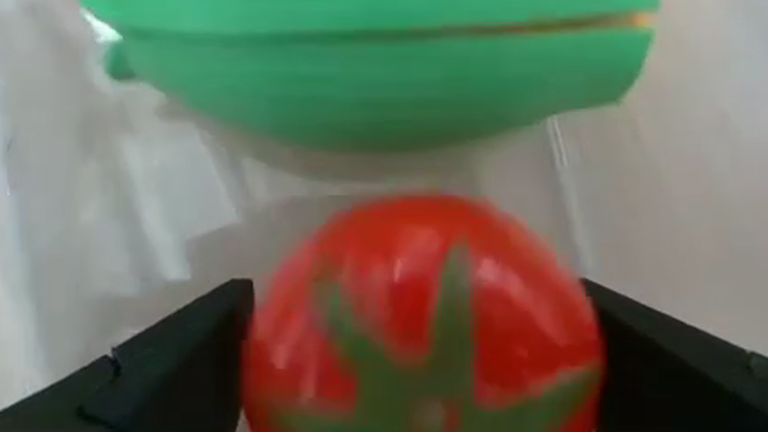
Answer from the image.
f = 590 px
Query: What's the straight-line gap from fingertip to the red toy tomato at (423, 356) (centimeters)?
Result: 3.6 centimeters
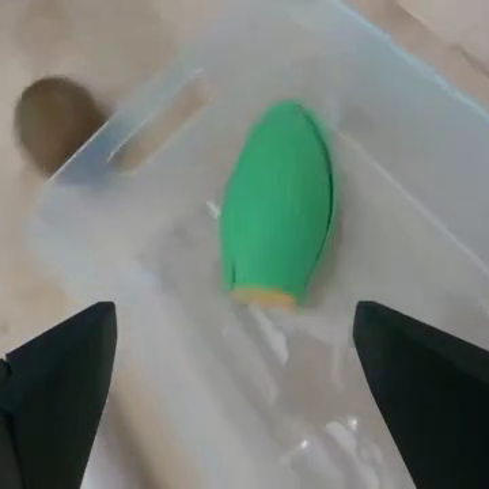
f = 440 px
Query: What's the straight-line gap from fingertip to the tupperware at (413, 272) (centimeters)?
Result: 11.3 centimeters
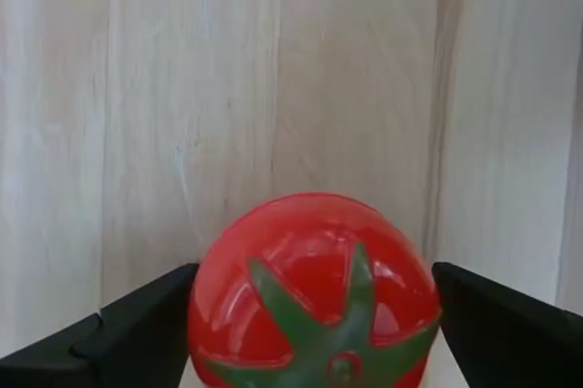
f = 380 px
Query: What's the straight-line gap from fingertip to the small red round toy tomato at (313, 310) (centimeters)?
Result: 3.8 centimeters
